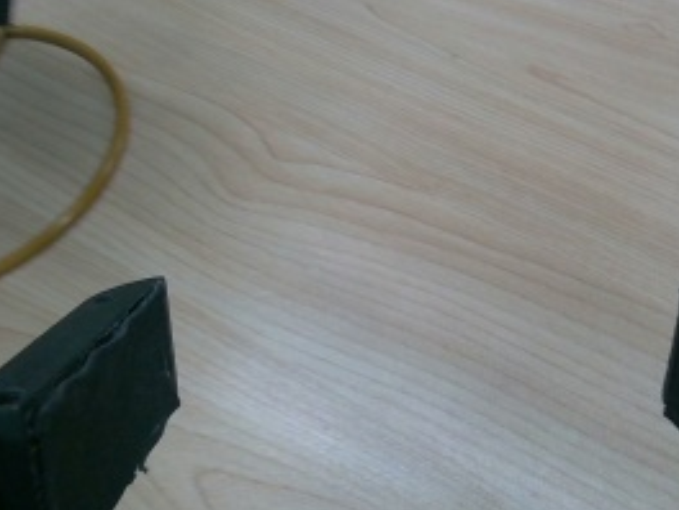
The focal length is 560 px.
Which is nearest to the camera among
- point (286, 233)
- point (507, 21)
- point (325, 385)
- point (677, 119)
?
point (325, 385)

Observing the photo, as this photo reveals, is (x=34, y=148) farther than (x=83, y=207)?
Yes

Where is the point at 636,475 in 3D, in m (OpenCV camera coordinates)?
(0.091, 0.067, 0.164)

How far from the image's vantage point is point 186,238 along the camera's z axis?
21.8 centimetres

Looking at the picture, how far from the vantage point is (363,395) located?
182 millimetres

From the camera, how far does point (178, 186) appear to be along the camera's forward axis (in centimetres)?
23.2

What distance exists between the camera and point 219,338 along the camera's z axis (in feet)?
0.640

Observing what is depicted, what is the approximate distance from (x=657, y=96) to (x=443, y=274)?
14.1cm

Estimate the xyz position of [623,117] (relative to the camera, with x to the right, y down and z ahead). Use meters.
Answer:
(0.127, -0.061, 0.243)

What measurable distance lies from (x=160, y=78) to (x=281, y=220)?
104 millimetres

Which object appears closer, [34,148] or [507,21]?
[34,148]

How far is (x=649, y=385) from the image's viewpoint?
179 millimetres

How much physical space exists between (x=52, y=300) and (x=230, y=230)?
0.221 ft

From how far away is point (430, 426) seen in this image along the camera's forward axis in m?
0.175

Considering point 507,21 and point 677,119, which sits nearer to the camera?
point 677,119

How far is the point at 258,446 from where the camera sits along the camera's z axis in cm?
17.5

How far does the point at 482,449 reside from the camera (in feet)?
0.560

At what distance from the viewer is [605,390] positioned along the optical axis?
0.178 metres

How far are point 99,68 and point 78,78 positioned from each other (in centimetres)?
1.1

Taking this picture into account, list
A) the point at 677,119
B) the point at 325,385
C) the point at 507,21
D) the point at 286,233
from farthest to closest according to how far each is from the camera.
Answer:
the point at 507,21 → the point at 677,119 → the point at 286,233 → the point at 325,385

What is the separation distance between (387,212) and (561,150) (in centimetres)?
8.2

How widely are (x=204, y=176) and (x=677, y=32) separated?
24.3 cm

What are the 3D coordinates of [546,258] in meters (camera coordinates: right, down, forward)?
(0.078, 0.001, 0.206)
